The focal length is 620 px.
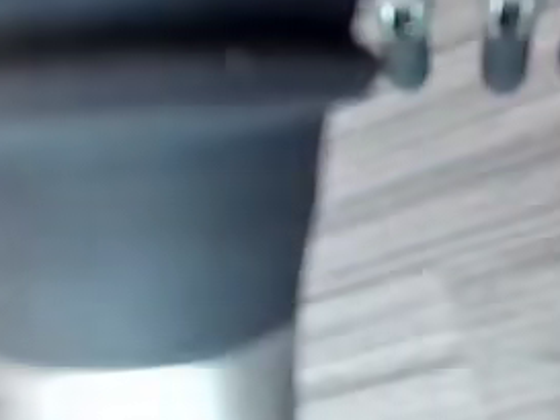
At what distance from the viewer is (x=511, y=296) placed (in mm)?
510

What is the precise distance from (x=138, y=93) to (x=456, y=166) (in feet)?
1.71

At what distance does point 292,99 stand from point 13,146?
0.03 metres

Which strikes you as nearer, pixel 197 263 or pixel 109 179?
pixel 109 179

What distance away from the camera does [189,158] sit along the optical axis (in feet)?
0.24

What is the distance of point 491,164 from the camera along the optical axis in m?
0.54

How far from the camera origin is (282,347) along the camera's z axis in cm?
12.3

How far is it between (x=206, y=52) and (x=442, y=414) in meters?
0.53

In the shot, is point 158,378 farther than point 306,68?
Yes

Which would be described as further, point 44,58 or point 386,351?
point 386,351

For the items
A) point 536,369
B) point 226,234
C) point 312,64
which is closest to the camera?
point 312,64

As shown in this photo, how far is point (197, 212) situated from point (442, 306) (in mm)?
496

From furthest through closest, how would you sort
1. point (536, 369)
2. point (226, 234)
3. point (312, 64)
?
point (536, 369) > point (226, 234) > point (312, 64)

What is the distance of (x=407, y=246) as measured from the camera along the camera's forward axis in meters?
0.57

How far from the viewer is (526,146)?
522 mm

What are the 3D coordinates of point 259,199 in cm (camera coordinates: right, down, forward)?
(-0.3, -0.1, 8.2)

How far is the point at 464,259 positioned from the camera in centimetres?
53.7

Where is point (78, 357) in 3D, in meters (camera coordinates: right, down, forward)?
(-0.034, 0.026, 0.116)

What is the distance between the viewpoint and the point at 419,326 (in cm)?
55.0

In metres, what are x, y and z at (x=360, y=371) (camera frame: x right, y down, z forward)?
(0.074, 0.152, 0.574)

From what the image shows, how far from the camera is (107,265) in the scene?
105 millimetres

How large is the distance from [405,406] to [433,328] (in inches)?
2.99

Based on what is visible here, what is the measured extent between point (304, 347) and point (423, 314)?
5.03 inches
